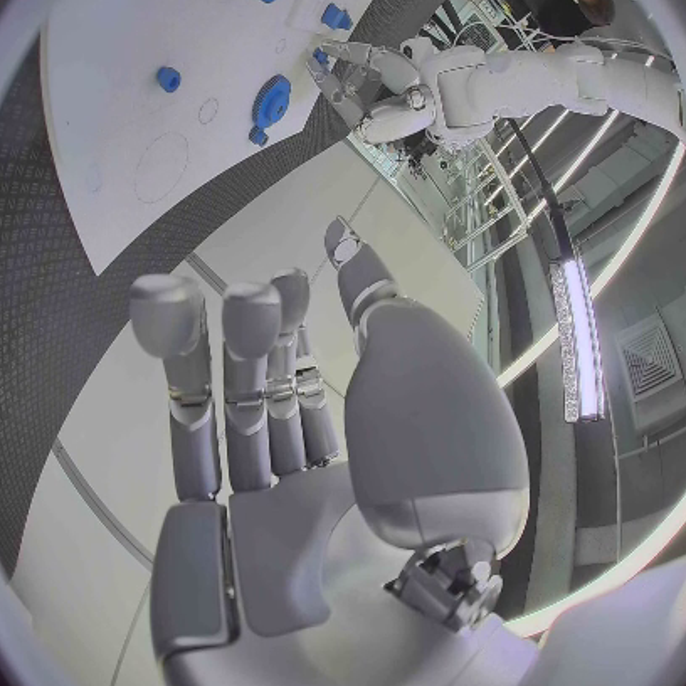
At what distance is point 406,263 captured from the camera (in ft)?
3.759

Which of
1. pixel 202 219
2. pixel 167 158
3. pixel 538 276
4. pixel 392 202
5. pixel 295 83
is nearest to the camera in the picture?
pixel 167 158

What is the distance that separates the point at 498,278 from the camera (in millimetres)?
2041

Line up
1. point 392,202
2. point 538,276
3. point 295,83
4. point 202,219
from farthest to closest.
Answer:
point 538,276 → point 392,202 → point 202,219 → point 295,83

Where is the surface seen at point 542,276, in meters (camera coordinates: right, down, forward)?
(1.984, -0.505, 1.680)

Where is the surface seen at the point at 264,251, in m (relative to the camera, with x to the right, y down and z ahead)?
(-0.382, -0.355, 1.023)

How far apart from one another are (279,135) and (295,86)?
3.41 inches

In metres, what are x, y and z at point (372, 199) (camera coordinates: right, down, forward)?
(0.158, -0.615, 1.104)

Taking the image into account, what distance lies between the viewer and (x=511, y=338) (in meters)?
1.817

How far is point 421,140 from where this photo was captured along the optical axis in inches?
55.94

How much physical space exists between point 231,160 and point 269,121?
0.069 meters

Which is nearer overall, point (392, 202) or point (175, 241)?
point (175, 241)

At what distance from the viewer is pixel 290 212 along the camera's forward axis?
1.037 meters

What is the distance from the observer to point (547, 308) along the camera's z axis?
1.549 meters

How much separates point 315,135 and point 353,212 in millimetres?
665

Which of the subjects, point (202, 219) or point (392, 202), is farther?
point (392, 202)

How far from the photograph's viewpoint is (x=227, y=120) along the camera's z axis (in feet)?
0.605

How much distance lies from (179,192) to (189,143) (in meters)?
0.054

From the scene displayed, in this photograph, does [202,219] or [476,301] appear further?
[476,301]

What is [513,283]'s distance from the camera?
1.981m

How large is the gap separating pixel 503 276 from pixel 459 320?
147.2cm

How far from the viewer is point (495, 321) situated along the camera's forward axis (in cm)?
189.6

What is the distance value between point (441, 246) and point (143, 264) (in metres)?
1.282
